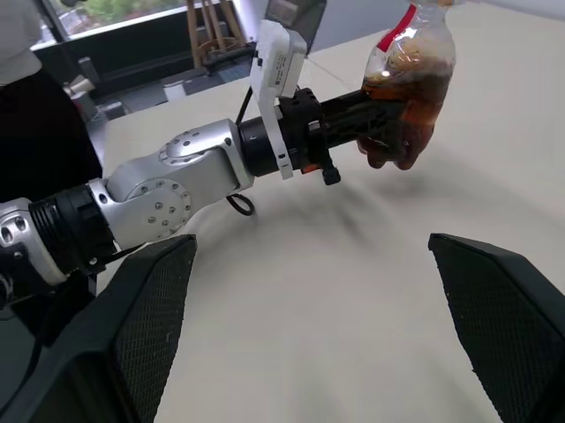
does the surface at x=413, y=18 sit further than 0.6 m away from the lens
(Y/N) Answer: N.
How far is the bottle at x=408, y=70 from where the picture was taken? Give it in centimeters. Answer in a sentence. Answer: Looking through the camera, the bottle at x=408, y=70 is about 26.0 cm away.
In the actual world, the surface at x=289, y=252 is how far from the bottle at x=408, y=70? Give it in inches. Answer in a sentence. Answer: In the real scene, the surface at x=289, y=252 and the bottle at x=408, y=70 are separated by 7.1 in, point to point.
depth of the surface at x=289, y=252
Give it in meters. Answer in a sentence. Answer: From the lens, the surface at x=289, y=252 is about 0.322 m away.
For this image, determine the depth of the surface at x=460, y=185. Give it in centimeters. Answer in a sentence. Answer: Seen from the camera, the surface at x=460, y=185 lies at a depth of 34.1 cm.
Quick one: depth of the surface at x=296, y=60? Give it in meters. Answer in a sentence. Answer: The depth of the surface at x=296, y=60 is 0.233 m.
